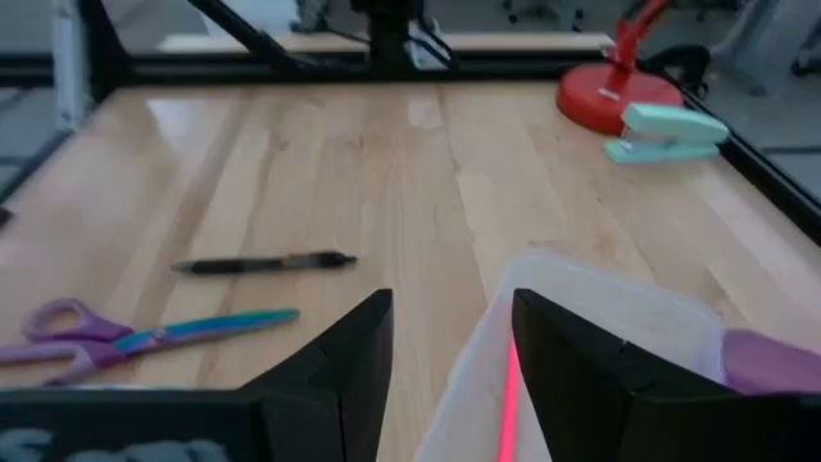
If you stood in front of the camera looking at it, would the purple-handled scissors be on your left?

No.

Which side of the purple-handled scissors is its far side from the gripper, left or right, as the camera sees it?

Left.

